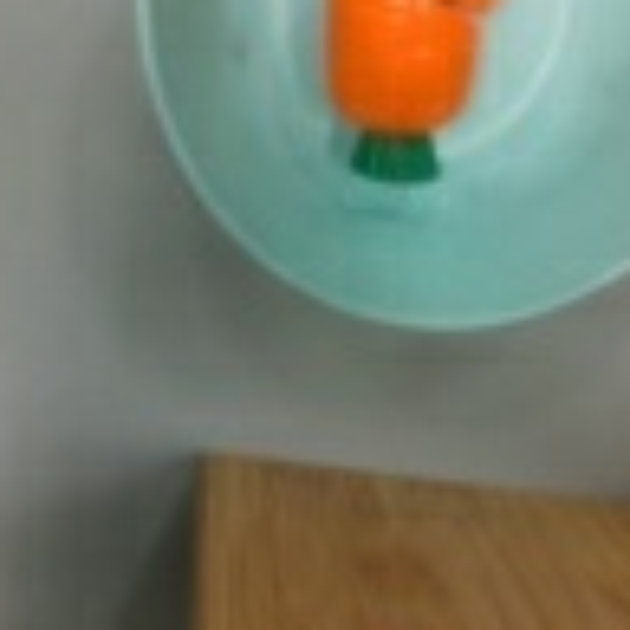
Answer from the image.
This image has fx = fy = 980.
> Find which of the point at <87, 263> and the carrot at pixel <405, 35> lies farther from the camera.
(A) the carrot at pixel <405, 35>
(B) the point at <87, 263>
(B)
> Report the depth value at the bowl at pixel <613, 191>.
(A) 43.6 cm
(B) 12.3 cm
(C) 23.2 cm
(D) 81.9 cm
(C)
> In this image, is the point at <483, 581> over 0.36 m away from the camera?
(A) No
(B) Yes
(A)
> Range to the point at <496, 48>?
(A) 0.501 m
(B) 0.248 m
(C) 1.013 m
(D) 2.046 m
(B)
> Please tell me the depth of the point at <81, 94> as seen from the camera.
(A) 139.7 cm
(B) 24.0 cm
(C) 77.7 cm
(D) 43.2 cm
(B)
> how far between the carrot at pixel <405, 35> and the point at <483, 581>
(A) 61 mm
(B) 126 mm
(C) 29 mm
(B)
